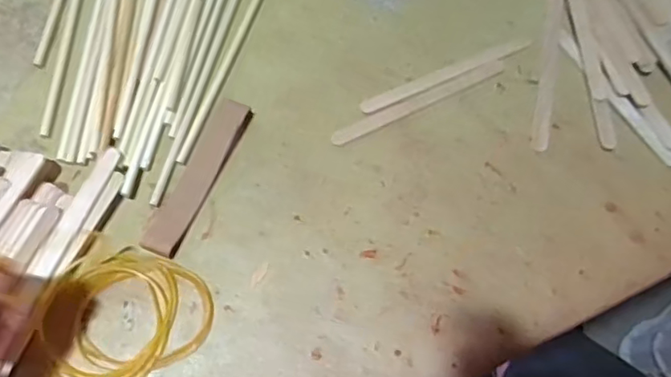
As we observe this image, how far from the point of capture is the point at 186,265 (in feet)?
1.006

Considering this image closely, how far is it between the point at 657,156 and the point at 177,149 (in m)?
0.288

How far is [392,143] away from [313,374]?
0.142 metres

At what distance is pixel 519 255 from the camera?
31.0cm

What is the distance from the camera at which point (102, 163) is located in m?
0.319

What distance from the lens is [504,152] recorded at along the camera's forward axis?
13.21 inches

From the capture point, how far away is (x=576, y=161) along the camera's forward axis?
0.331 m

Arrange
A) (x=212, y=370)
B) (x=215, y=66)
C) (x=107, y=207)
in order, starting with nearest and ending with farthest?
(x=212, y=370)
(x=107, y=207)
(x=215, y=66)

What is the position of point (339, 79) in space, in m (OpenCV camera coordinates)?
(0.003, -0.070, 0.356)

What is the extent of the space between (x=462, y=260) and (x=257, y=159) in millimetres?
134

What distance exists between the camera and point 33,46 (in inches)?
14.30

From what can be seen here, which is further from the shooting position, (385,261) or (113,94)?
(113,94)

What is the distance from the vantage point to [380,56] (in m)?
0.364

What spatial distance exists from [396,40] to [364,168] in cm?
9.8

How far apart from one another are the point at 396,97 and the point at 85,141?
192 mm

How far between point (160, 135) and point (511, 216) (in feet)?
0.701

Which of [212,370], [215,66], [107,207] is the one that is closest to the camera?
[212,370]

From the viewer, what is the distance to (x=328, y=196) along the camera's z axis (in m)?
0.325

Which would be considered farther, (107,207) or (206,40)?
(206,40)

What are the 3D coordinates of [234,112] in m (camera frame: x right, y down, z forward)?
(-0.063, -0.047, 0.345)

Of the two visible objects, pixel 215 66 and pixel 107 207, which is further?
pixel 215 66

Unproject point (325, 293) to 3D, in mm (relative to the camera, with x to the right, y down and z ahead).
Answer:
(-5, 58, 302)

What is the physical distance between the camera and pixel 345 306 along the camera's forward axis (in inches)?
11.80
